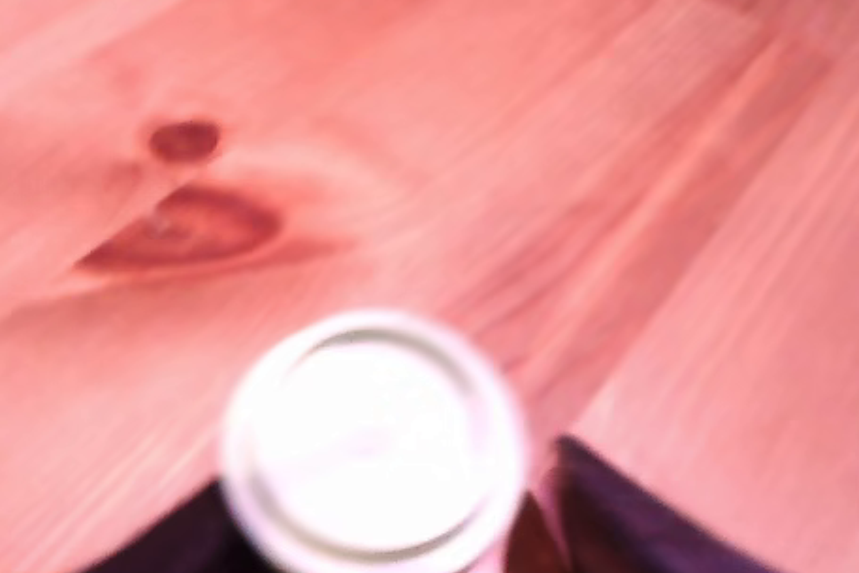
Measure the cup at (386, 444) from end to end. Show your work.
Real size ≈ 3.6 cm
Endpoints: (256, 549), (488, 363)
Size in pixels = √((488 - 256)² + (549 - 363)²) = 297 px
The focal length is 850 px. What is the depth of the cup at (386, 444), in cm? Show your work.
Depth = focal length · real size / size in pixels = 850 · 3.6 / 297 = 10.3 cm
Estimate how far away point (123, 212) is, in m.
0.175
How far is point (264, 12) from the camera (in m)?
0.218
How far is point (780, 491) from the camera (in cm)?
14.7
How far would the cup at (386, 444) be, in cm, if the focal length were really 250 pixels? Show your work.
Depth = focal length · real size / size in pixels = 250 · 3.6 / 297 = 3.0 cm
